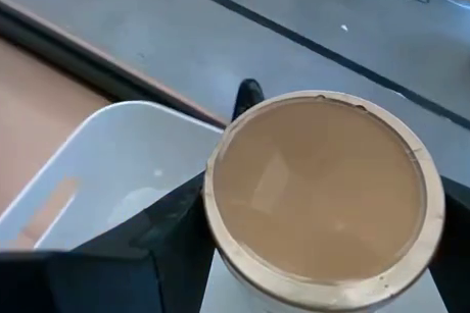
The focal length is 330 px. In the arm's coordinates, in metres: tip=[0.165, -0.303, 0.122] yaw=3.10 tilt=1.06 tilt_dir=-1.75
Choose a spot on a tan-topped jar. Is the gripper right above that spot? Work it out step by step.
Tan-topped jar: pixel (323, 191)
Where the gripper would land: (310, 185)
Error right in the picture ≈ -0.004 m
Error up in the picture ≈ -0.014 m
Picture right, in the arm's axes = (cos(yaw), sin(yaw)) = (cos(3.10), sin(3.10)) = (-0.999, 0.042)
Picture up, in the arm's axes = (-sin(yaw), cos(yaw)) = (-0.042, -0.999)
Move = error right × picture right + error up × picture up = -0.004 × (-0.999, 0.042) + (-0.014) × (-0.042, -0.999) = (0.005, 0.014) m
New position = tip + move = (0.165, -0.303) + (0.005, 0.014) = (0.170, -0.289) m
Distance to move = √(0.005² + 0.014²) = 0.015 m
Lined up (within 0.02 m)? 0.015 < 0.02, so yes
